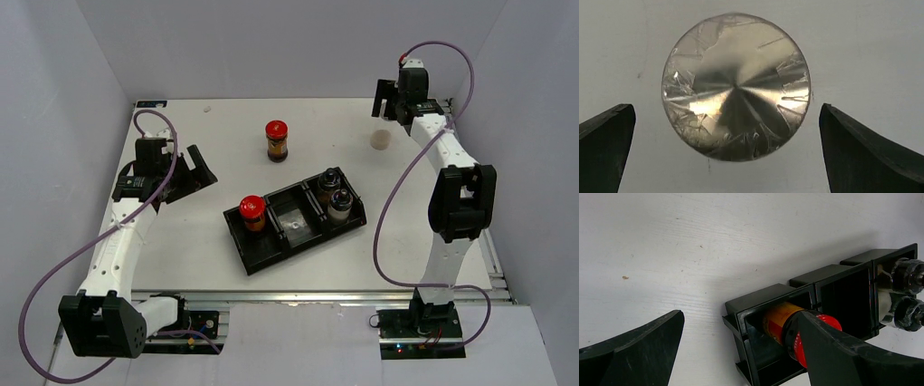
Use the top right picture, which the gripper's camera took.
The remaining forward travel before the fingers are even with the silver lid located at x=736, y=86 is 0.014 m.
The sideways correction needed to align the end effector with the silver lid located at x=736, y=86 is 0.004 m right.
